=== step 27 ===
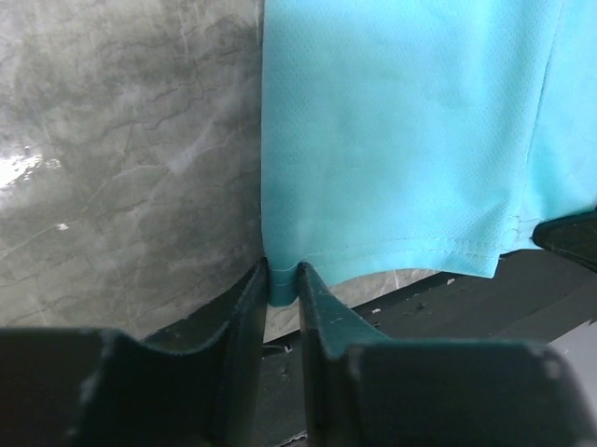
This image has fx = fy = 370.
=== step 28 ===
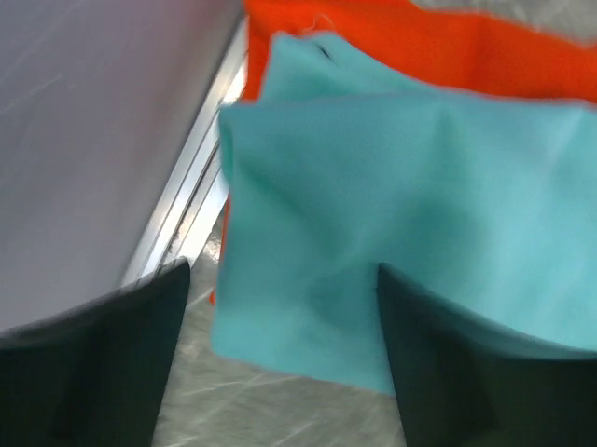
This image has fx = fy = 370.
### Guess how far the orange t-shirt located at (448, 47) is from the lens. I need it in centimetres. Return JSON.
{"result_cm": 19.0}

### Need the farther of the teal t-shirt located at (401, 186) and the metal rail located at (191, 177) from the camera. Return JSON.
{"result": "metal rail"}

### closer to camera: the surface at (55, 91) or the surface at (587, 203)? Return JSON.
{"result": "surface at (55, 91)"}

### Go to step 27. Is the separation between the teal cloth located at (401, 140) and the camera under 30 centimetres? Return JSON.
{"result": true}

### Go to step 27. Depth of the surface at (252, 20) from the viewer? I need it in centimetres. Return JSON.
{"result_cm": 11.2}

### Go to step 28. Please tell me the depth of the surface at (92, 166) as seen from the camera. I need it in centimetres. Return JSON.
{"result_cm": 17.3}

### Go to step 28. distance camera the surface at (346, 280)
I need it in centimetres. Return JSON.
{"result_cm": 16.1}

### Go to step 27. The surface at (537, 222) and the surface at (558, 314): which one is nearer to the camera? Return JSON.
{"result": "surface at (537, 222)"}

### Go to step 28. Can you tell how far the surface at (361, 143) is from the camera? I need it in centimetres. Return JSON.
{"result_cm": 14.7}

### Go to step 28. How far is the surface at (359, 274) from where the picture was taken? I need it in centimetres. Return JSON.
{"result_cm": 16.0}

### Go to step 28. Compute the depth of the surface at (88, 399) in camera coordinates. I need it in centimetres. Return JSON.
{"result_cm": 7.6}

